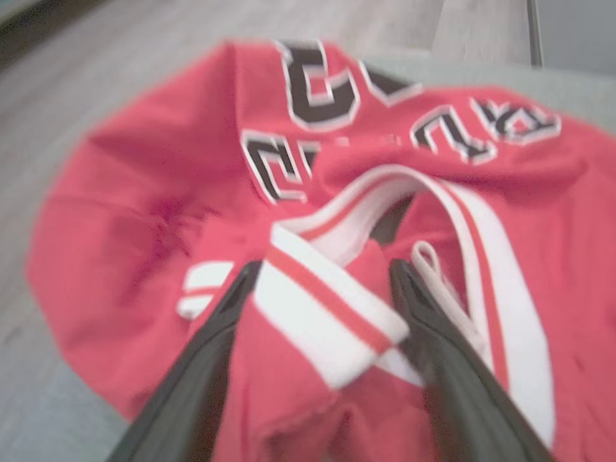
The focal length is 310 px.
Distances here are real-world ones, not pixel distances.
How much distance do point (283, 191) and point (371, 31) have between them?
119.1 cm

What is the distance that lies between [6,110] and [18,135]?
0.230 meters

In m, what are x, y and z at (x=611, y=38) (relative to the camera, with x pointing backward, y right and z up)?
(-0.391, 0.413, 0.264)

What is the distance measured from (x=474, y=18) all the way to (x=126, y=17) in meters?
1.489

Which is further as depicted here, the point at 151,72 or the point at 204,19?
the point at 204,19

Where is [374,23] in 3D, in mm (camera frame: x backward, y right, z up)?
(-1136, 240, 752)

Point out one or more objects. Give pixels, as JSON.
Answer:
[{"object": "garment", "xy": [589, 256]}]

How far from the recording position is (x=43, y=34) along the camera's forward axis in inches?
58.72

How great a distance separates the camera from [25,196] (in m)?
0.808

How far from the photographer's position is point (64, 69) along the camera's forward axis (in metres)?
1.225

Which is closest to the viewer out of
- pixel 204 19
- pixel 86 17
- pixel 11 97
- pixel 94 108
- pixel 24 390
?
pixel 24 390

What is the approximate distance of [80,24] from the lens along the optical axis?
58.98 inches

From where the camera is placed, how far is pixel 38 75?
1.226m

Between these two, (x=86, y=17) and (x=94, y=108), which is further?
(x=86, y=17)

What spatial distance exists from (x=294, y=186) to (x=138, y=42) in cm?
150.2

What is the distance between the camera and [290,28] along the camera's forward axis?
1.181 meters

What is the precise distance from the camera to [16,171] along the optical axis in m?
0.878

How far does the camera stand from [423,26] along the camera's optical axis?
42.64 inches
